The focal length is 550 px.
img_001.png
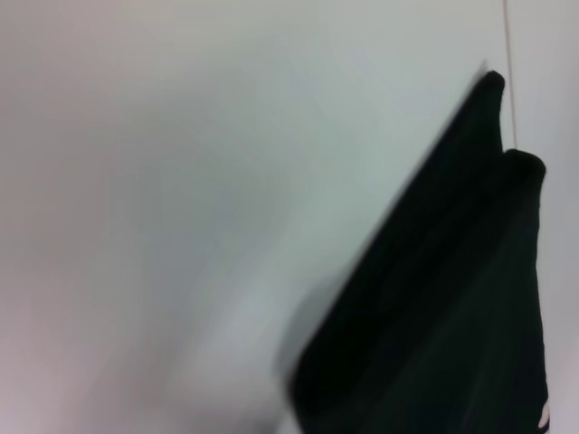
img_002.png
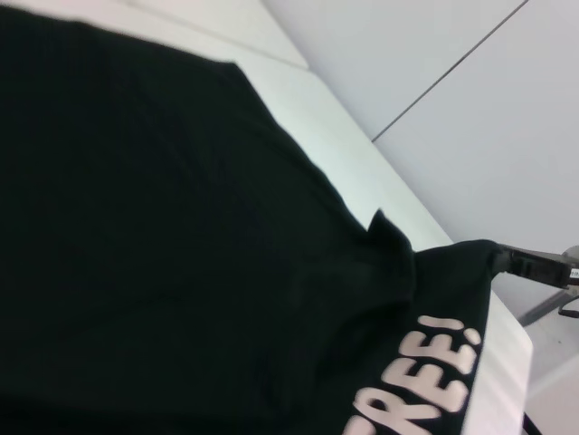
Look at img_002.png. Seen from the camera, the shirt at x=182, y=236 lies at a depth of 36.8 cm.
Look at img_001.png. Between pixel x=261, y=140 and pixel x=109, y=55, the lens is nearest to pixel x=109, y=55.
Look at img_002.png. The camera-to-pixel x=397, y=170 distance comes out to 100.1 cm.
